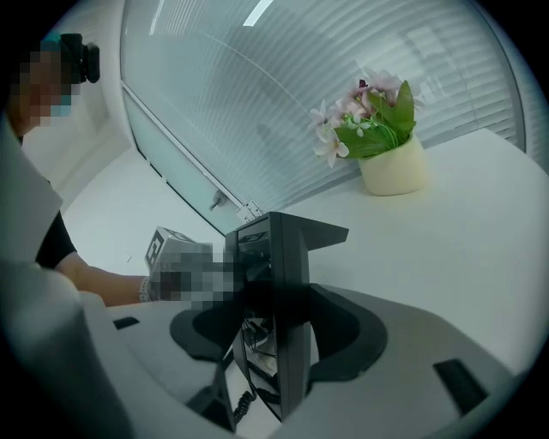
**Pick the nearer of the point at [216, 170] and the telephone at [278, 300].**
the telephone at [278, 300]

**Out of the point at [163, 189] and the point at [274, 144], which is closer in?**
the point at [274, 144]

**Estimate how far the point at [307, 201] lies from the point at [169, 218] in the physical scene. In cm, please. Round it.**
approx. 150 cm

